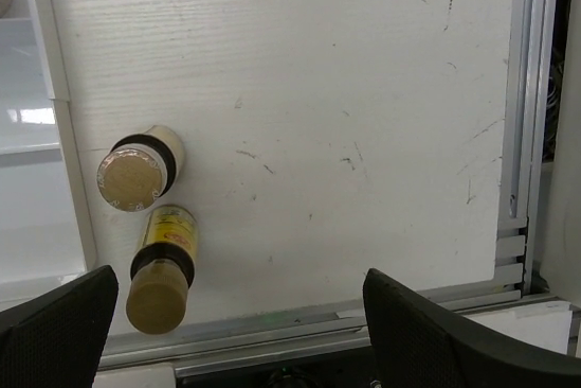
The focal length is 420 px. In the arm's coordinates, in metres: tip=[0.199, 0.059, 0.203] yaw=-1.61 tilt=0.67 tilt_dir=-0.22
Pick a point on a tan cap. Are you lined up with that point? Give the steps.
Tan cap: at (158, 294)
Going straight down, the gripper lands at: (215, 197)
Gap right in the image ≈ -0.034 m
Gap up in the image ≈ -0.022 m
Image right, in the arm's axes = (cos(yaw), sin(yaw)) = (cos(-1.61), sin(-1.61)) = (-0.039, -0.999)
Image up, in the arm's axes = (-sin(yaw), cos(yaw)) = (0.999, -0.039)
Move = gap right * image right + gap up * image up = -0.034 * (-0.039, -0.999) + (-0.022) * (0.999, -0.039) = (-0.021, 0.035) m
Goal = tip + move = (0.199, 0.059) + (-0.021, 0.035) = (0.178, 0.094) m
Length of the move = sqrt((-0.021)^2 + 0.035^2) = 0.041 m
Lined up (within 0.02 m)? 0.041 >= 0.02, so no
